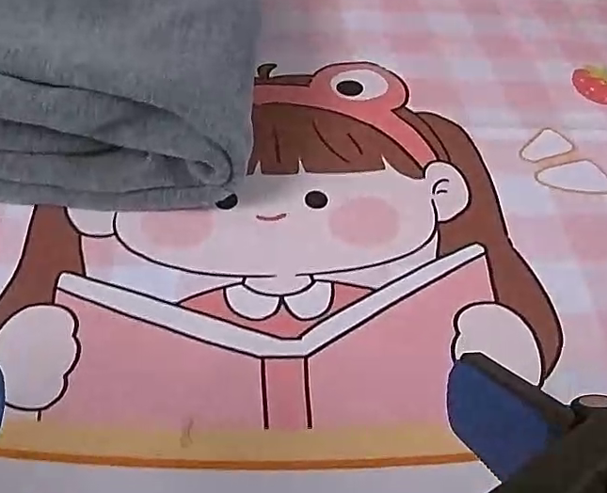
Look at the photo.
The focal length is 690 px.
Q: From the camera, how far is the spot at pixel (x=559, y=6)? A rough figure will do.
A: Approximately 43 centimeters.
Q: Camera-to-spot at pixel (x=77, y=243) range? A rough figure will do.
A: Somewhere near 27 centimeters.
Q: How do the spot at pixel (x=408, y=49) and the spot at pixel (x=551, y=136) compare, which is closer to the camera?
A: The spot at pixel (x=551, y=136).
Q: Distance from camera: which is greater, the spot at pixel (x=391, y=32) or the spot at pixel (x=27, y=252)?
A: That would be the spot at pixel (x=391, y=32).
Q: is the camera less than 20 centimeters away from the spot at pixel (x=174, y=164)
A: No.
Q: How far do you reckon the spot at pixel (x=408, y=49) is from the spot at pixel (x=551, y=136)? A rough figure will do.
A: Roughly 10 centimeters in a straight line.
Q: distance the spot at pixel (x=391, y=32) and the spot at pixel (x=559, y=6)
A rough figure will do.
A: The distance is about 13 centimeters.
